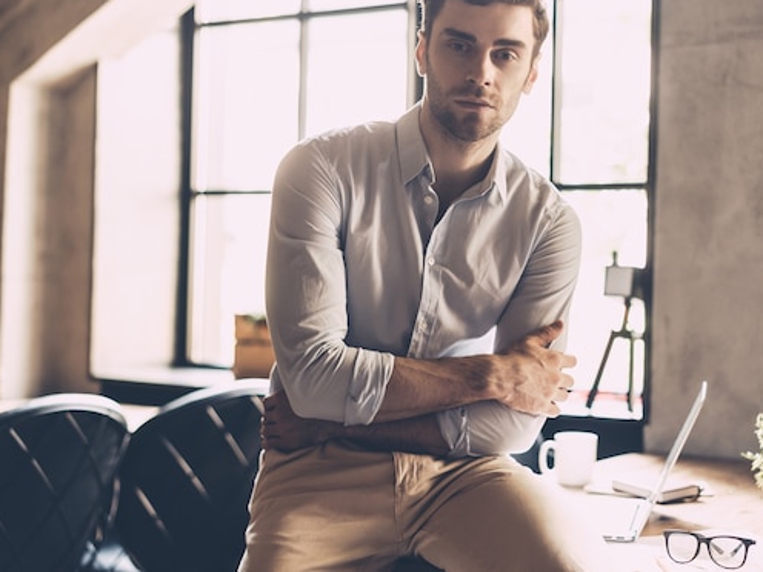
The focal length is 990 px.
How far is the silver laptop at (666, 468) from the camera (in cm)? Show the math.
Opposite edges: (707, 387), (609, 542)
Real span ~ 39.1 cm
Span in pixels = sqrt((707 - 609)**2 + (542 - 387)**2) = 183 px
Distance = focal length * real span / span in pixels = 990 * 39.1 / 183 = 211.5 cm
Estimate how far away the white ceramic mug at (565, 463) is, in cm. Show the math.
Opposite edges: (538, 459), (597, 459)
Real span ~ 16.3 cm
Span in pixels = 597 - 538 = 59 px
Distance = focal length * real span / span in pixels = 990 * 16.3 / 59 = 273.5 cm
